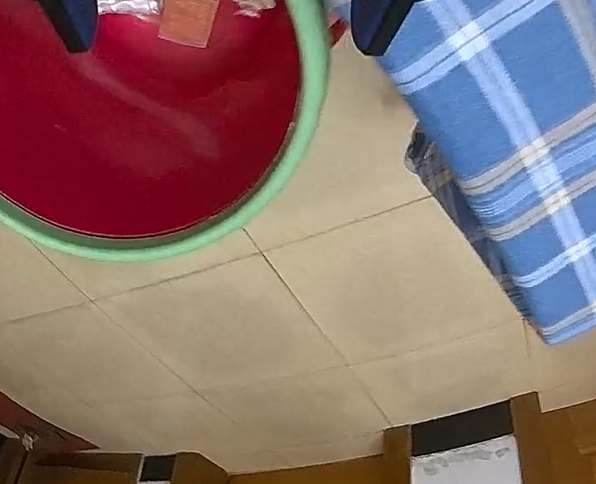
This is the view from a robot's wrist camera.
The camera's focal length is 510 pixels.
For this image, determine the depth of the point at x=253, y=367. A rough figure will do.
~56 inches

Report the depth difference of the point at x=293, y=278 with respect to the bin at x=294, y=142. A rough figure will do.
~35 inches

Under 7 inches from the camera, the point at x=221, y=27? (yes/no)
no

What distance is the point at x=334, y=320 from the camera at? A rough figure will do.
~49 inches

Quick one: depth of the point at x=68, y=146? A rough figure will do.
~13 inches

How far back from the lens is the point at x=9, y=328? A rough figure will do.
~55 inches

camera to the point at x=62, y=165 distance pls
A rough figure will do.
~12 inches

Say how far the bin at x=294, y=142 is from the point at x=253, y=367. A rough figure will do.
~49 inches

